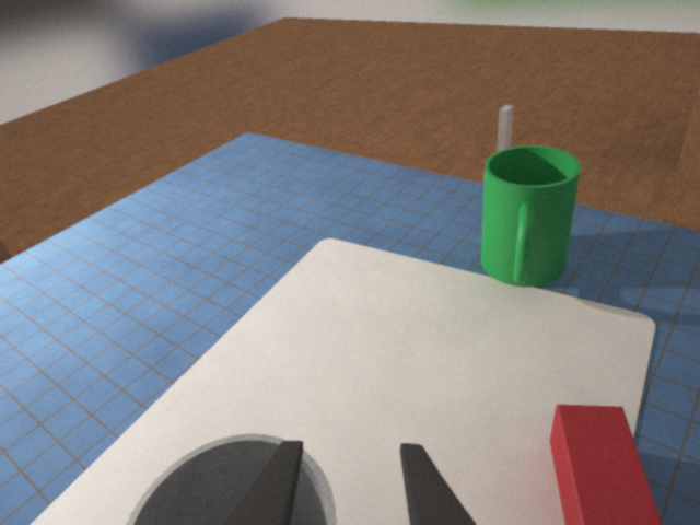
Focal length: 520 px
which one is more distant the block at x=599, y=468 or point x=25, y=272 Point x=25, y=272 is more distant.
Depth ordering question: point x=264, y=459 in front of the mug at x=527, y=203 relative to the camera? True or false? true
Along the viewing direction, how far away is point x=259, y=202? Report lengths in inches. I'd estimate 22.8 in.
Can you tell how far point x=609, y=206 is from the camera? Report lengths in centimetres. Approximately 208.4 cm.
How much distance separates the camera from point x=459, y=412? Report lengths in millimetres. I'd estimate 325 mm.
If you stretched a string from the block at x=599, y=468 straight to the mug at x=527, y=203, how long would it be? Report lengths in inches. About 7.2 in, straight-line.
